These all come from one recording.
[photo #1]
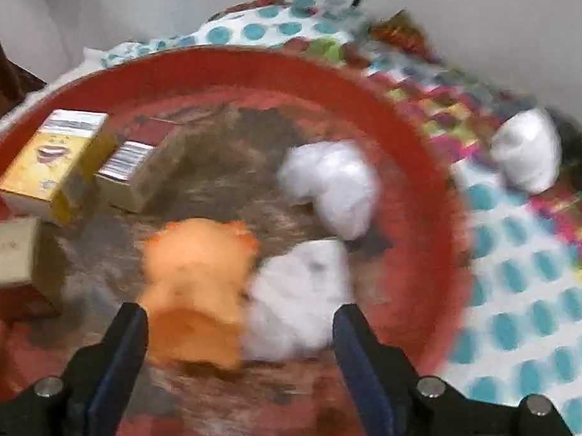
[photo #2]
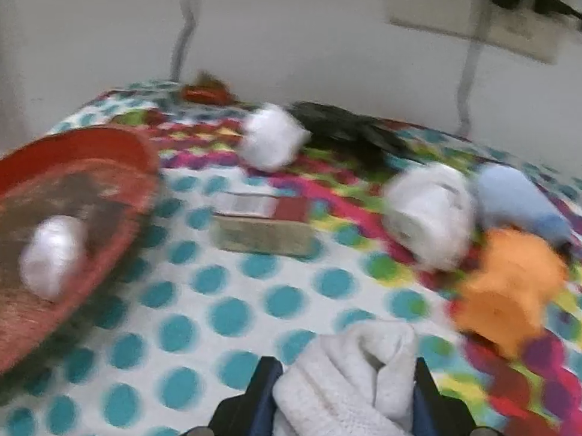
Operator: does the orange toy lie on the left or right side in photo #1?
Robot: left
